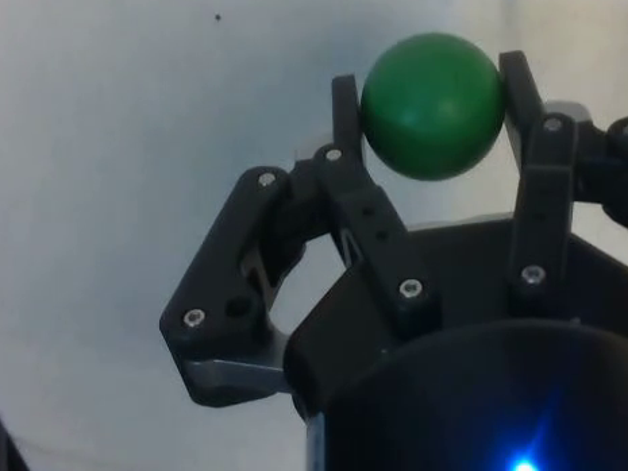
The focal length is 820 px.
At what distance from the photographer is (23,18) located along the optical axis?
1.076 ft

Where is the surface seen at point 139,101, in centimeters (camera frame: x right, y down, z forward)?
(-7.4, -5.7, 35.0)

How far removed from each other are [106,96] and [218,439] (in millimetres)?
254

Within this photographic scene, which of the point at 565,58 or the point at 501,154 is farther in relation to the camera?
the point at 501,154

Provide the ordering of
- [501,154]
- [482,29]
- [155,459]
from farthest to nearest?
[155,459]
[501,154]
[482,29]

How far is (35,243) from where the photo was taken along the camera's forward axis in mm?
415

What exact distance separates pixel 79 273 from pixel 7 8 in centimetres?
14.8

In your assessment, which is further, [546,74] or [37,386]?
[37,386]

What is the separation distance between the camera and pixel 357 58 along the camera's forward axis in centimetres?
32.7

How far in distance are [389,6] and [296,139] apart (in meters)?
0.074

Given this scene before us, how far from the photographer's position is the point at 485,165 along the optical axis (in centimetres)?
35.7

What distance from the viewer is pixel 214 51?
33.1 centimetres

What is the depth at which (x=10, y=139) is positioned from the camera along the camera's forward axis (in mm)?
371

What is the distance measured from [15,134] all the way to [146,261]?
89 millimetres

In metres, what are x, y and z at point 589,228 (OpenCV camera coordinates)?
(0.127, -0.003, 0.377)

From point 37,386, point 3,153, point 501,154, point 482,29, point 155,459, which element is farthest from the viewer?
point 155,459

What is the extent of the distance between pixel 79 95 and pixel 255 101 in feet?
0.247

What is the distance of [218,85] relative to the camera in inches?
13.45

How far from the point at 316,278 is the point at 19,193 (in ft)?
0.484

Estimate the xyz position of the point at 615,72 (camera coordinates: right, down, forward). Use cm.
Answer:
(11.9, -6.4, 32.1)

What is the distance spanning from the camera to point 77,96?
0.351 metres

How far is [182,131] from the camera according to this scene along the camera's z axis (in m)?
0.359

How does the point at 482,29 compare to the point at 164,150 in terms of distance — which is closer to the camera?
the point at 482,29
